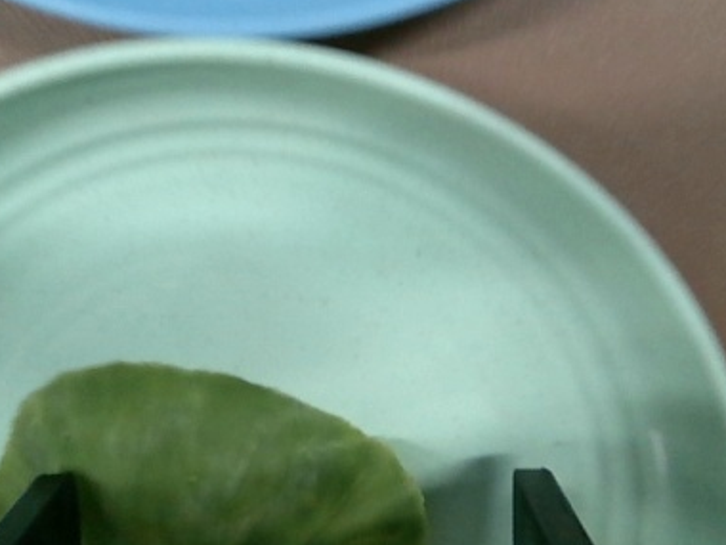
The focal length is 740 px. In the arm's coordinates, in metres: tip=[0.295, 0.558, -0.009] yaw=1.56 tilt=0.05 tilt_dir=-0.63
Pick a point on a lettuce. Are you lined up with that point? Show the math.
Lettuce: pixel (232, 517)
Where the gripper would land: (298, 480)
Gap right in the picture ≈ -0.010 m
Gap up in the picture ≈ 0.008 m, after correcting for the viewing angle (in raw pixels, the point is below the landing spot)
Picture right, in the arm's axes = (cos(yaw), sin(yaw)) = (cos(1.56), sin(1.56)) = (0.011, 1.000)
Picture up, in the arm's axes = (-sin(yaw), cos(yaw)) = (-1.000, 0.011)
Move = gap right × picture right + gap up × picture up = -0.010 × (0.011, 1.000) + 0.008 × (-1.000, 0.011) = (-0.008, -0.010) m
New position = tip + move = (0.295, 0.558) + (-0.008, -0.010) = (0.287, 0.548) m
Distance to move = √((-0.008)² + (-0.010)²) = 0.013 m
Lined up (within 0.02 m)? 0.013 < 0.02, so yes
